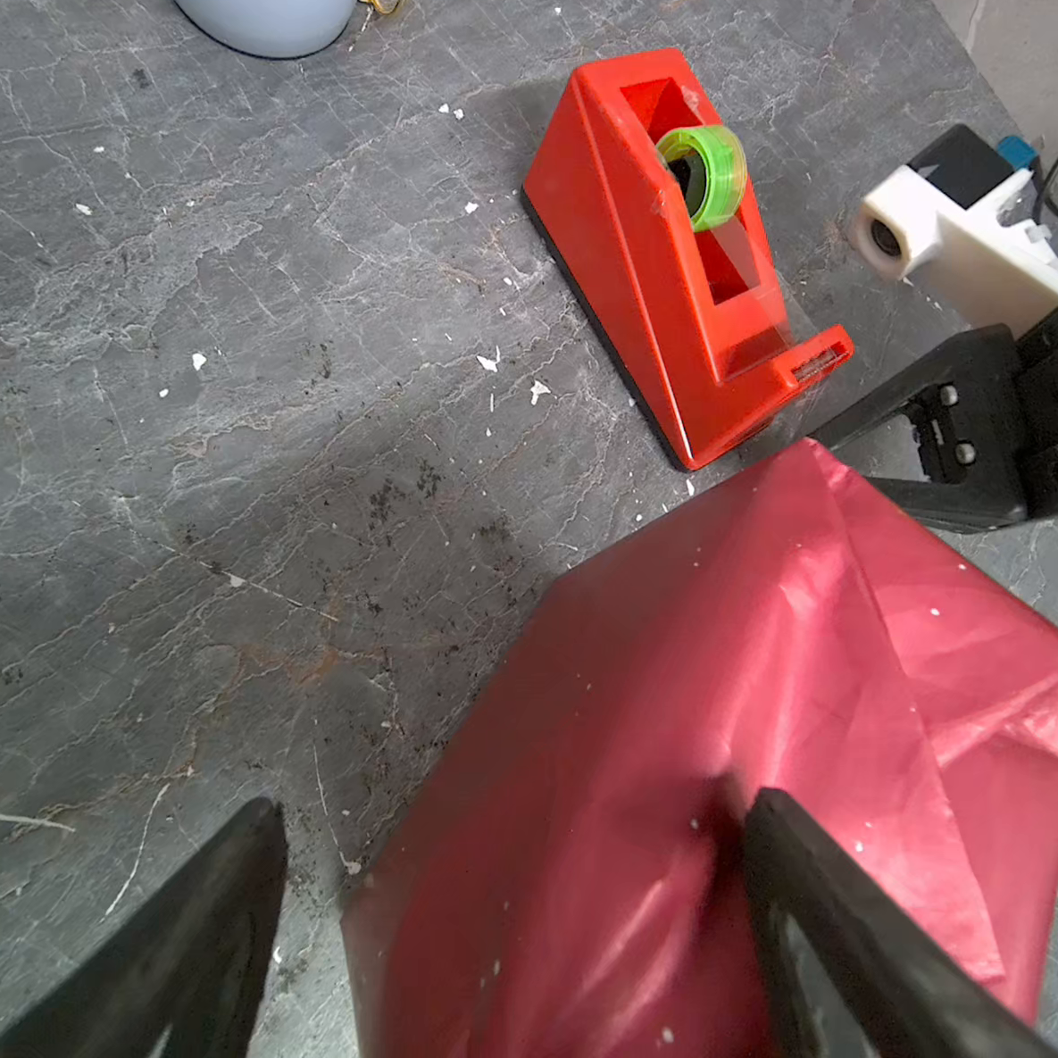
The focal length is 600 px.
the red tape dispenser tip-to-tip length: 0.149 meters
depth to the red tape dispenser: 0.235 meters
